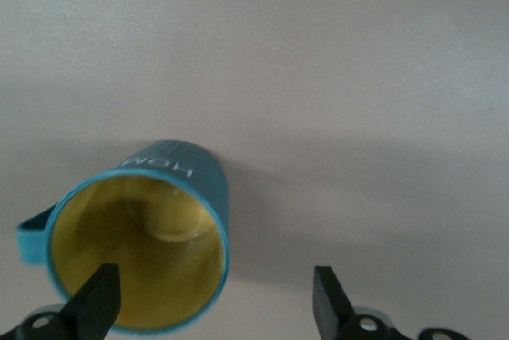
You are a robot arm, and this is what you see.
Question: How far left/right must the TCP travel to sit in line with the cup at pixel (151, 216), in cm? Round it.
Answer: left 5 centimetres

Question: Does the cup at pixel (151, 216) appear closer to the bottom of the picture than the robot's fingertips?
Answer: no

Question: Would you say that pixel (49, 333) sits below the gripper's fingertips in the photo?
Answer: yes

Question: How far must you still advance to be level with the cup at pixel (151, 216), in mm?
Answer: ~90 millimetres

